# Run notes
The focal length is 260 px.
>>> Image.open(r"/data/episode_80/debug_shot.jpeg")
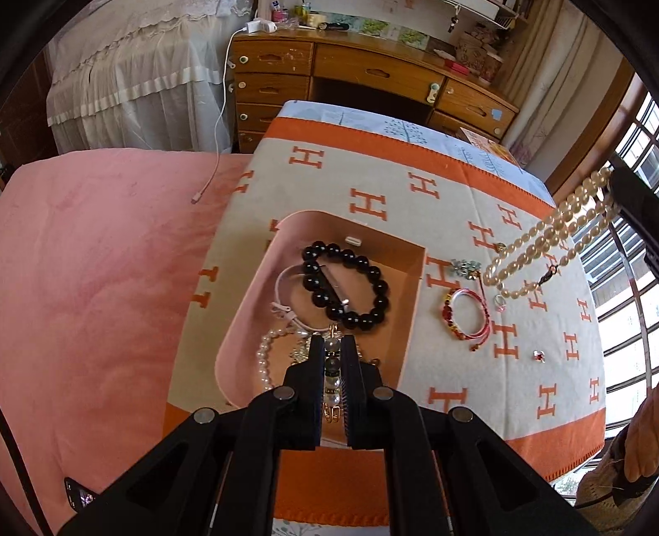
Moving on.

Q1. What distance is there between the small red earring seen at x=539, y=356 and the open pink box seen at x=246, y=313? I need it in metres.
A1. I get 0.345 meters.

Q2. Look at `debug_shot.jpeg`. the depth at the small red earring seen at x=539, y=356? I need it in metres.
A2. The small red earring seen at x=539, y=356 sits about 0.231 meters away.

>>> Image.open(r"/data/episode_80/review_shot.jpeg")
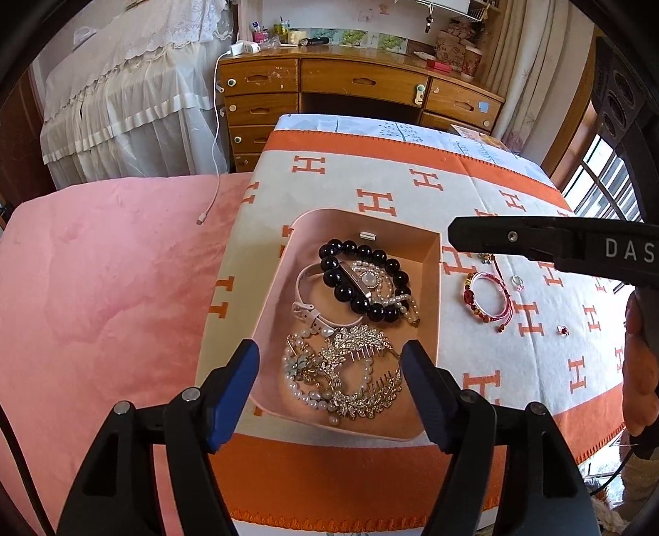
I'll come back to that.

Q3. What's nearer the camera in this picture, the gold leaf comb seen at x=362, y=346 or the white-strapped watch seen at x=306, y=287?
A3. Closer: the gold leaf comb

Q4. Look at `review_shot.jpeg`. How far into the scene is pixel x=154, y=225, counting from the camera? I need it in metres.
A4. Estimated at 0.444 meters.

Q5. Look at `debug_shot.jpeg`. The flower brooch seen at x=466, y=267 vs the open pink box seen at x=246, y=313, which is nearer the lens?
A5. The open pink box is closer to the camera.

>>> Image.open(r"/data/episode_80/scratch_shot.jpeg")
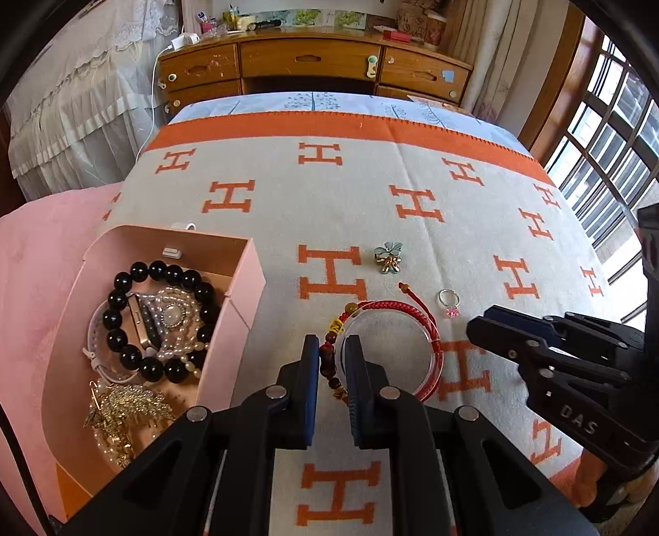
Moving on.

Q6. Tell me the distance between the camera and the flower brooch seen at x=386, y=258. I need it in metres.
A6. Maybe 0.176 meters.

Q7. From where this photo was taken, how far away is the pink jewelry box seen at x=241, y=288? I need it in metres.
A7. Maybe 0.128 meters.

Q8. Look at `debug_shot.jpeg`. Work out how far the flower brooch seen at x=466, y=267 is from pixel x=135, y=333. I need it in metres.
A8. Best guess: 0.475 meters.

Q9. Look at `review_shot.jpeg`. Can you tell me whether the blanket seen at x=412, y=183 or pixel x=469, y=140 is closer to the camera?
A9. The blanket seen at x=412, y=183 is closer to the camera.

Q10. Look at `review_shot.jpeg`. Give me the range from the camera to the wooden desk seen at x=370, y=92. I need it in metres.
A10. It's roughly 0.825 meters from the lens.

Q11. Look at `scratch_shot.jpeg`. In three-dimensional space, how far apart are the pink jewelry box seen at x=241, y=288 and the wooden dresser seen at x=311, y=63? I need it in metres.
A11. Close to 0.916 meters.

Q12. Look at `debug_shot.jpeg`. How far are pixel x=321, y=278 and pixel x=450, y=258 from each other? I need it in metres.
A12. About 0.169 meters, straight-line.

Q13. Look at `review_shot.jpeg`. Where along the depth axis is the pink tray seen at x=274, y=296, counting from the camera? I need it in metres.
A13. About 0.190 meters.

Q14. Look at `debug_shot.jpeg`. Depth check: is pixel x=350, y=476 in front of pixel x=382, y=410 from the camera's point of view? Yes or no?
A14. no

